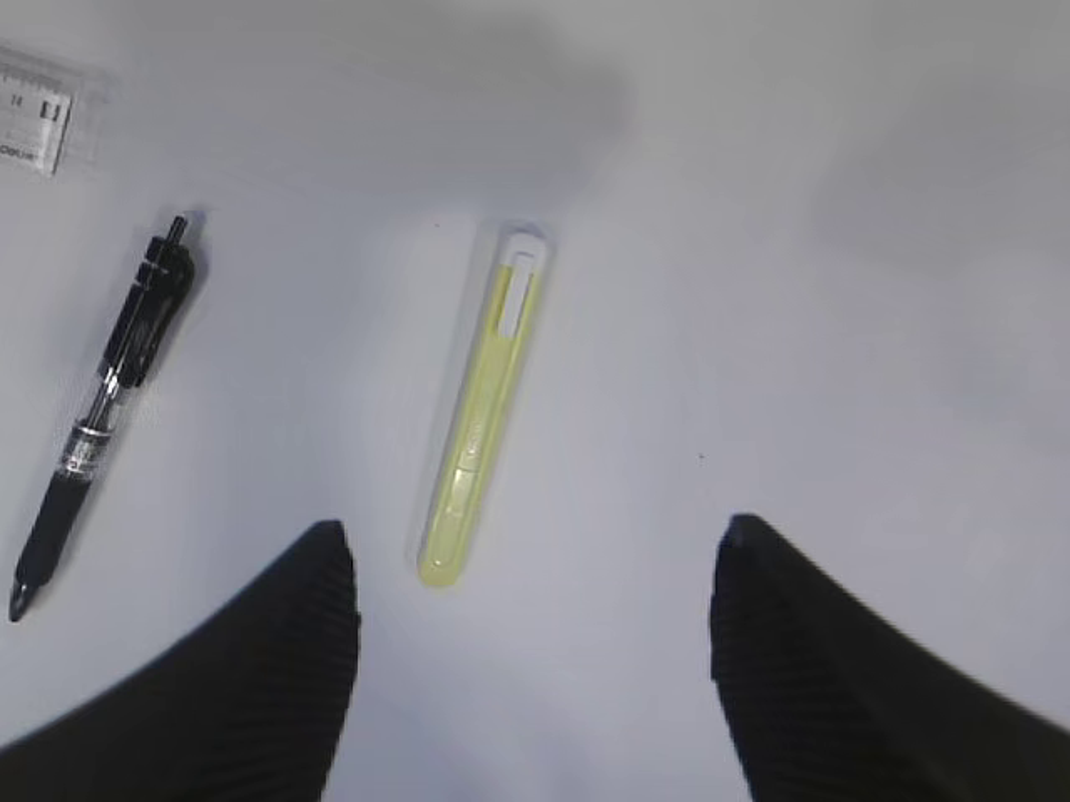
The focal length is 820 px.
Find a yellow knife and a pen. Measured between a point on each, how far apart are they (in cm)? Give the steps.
Yellow knife: pixel (482, 426), depth ≈ 28.3 cm
Pen: pixel (109, 410), depth ≈ 26.9 cm
Gap in the image plane ≈ 12.1 cm
Depth gap = 28.3 − 26.9 = 1.4 cm
Distance = √(gap in the image plane² + depth gap²) = √(12.1² + 1.4²) = 12.2 cm
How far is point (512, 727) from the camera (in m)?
0.307
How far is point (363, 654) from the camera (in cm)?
29.8
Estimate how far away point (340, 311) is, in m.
0.279
